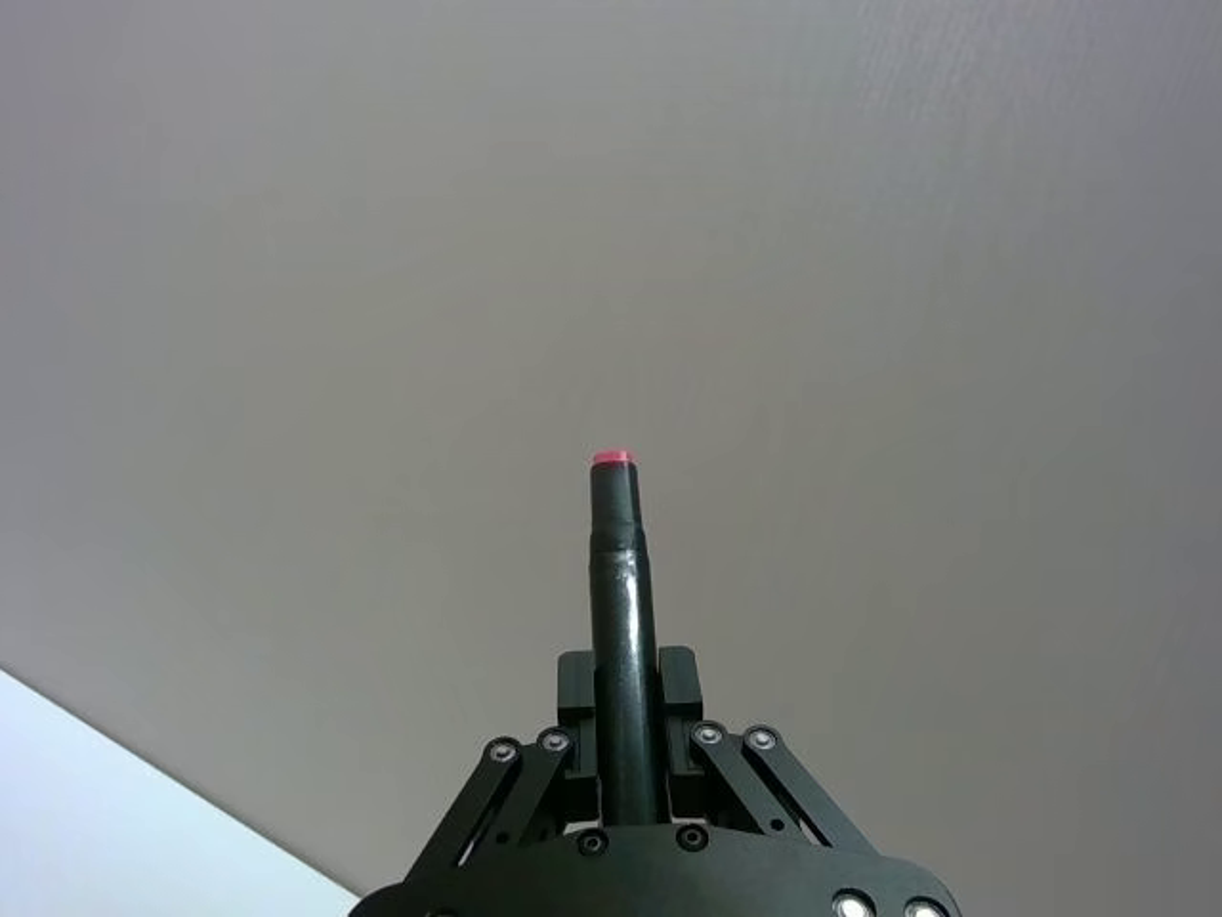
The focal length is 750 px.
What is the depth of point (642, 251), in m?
0.295
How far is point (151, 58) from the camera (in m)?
0.388
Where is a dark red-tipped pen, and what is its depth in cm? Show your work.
Position in the image: (621, 600)
Edge pixels: (595, 639), (654, 635)
Apparent size = sqrt((654 - 595)^2 + (639 - 635)^2) = 59 px
Real size: about 1.3 cm
Distance from the camera = focal length * real size / apparent size = 750 * 1.3 / 59 = 16.5 cm
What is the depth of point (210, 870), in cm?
31.7
